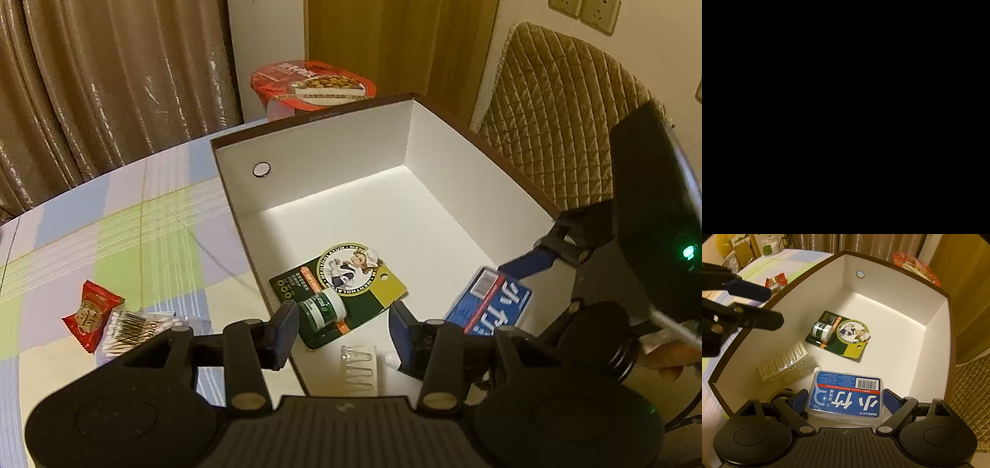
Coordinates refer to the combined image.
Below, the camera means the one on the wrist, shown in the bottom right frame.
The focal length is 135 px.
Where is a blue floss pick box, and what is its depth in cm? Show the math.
Position in the image: (846, 395)
Edge pixels: (809, 390), (883, 403)
Apparent span = √((883 − 809)² + (403 − 390)²) = 75 px
Real span ≈ 7.5 cm
Depth = focal length × real span / apparent span = 135 × 7.5 / 75 = 13.5 cm
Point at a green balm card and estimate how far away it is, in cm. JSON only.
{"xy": [839, 335], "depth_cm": 26.0}
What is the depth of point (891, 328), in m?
0.278
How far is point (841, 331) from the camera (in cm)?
26.5
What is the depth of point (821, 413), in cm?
12.1
